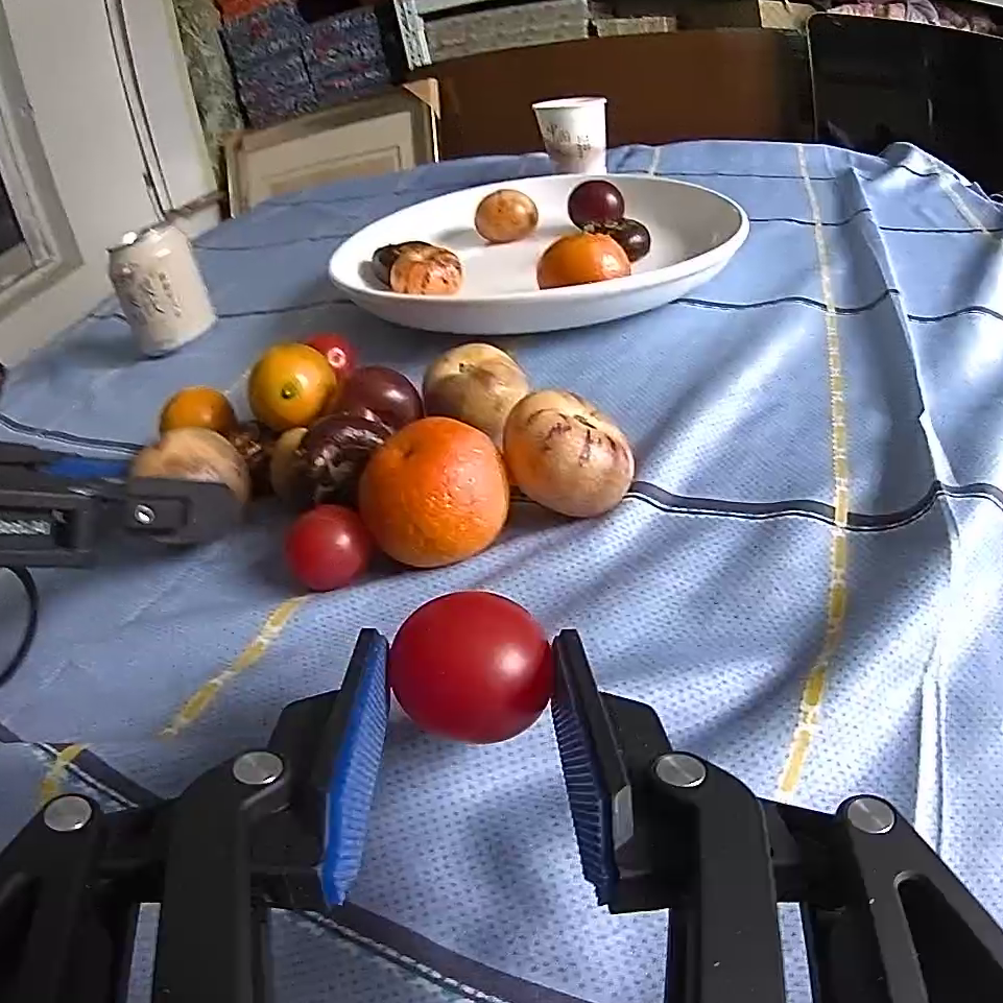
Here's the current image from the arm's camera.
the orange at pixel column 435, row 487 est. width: 4.5 cm
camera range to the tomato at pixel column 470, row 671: 11.1 cm
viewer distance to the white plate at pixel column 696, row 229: 37.4 cm
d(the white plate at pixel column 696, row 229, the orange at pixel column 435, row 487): 29.7 cm
